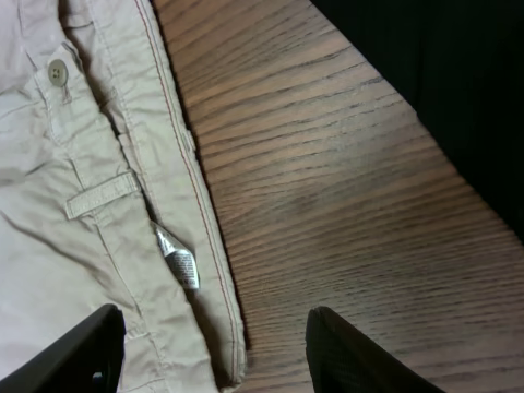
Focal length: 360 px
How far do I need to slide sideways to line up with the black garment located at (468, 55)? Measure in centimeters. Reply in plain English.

Compared with the fingertips, the black garment located at (468, 55) sits off to the side by 10.3 cm right.

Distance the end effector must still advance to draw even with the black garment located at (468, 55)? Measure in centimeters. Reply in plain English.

Only counting the approach direction, the black garment located at (468, 55) is forward of the fingertip plane by 8.1 cm.

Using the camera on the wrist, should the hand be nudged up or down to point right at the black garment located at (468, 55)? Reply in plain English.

Seen from the hand camera, aiming at the black garment located at (468, 55) calls for a shift up.

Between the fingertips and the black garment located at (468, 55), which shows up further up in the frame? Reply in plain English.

In the frame, the black garment located at (468, 55) appears further up.

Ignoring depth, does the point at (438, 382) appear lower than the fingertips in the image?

Yes.

